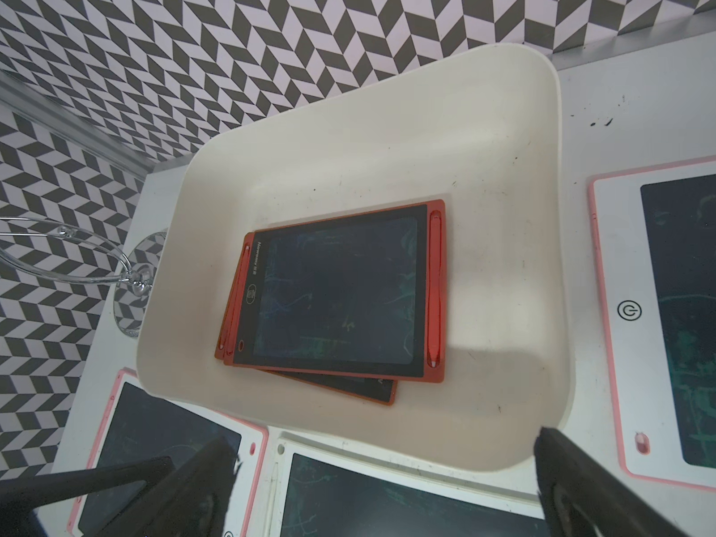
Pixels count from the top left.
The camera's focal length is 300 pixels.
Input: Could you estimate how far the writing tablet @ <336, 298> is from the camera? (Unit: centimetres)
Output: 29.2 centimetres
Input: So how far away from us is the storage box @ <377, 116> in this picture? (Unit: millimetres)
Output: 284 millimetres
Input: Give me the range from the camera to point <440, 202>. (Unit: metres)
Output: 0.277 metres
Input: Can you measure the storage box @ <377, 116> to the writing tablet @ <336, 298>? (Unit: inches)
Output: 6.5 inches
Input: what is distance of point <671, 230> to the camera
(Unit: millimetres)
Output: 212 millimetres
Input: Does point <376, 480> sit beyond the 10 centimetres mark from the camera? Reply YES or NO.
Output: YES
